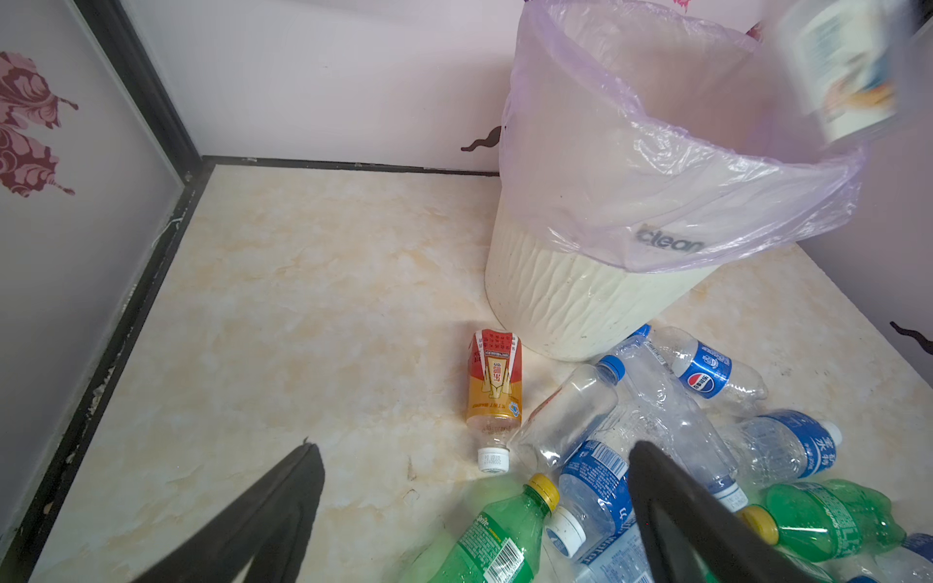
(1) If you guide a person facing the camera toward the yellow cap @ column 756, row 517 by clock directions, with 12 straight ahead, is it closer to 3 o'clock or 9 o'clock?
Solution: 9 o'clock.
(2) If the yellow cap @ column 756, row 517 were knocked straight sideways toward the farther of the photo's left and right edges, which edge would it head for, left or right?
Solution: Left.
